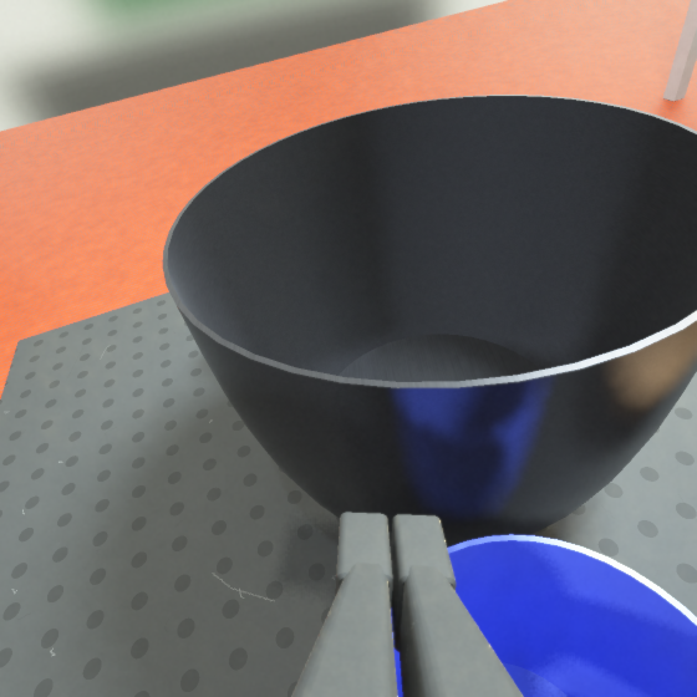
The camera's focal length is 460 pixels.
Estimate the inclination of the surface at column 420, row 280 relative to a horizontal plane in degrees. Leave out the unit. 73
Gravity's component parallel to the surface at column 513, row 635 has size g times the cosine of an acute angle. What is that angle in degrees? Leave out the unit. 3
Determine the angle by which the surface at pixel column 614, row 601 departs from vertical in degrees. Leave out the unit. 2
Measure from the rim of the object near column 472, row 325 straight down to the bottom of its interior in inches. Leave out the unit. 5.1
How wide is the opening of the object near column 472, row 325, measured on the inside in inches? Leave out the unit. 7.1
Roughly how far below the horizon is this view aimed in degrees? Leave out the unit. 43
